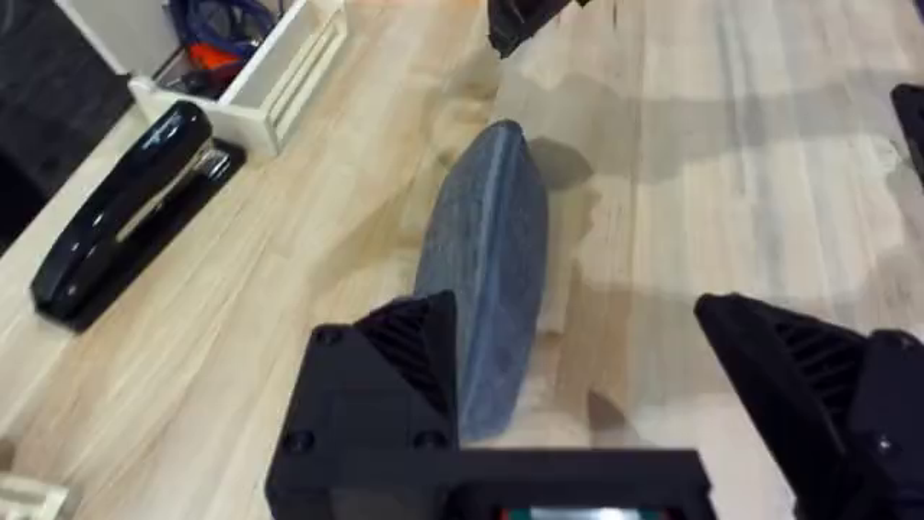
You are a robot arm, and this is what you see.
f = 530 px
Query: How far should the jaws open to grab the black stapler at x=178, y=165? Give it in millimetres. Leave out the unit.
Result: 57
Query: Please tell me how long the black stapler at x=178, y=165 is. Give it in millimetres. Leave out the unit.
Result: 167
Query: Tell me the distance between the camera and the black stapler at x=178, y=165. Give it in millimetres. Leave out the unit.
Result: 382
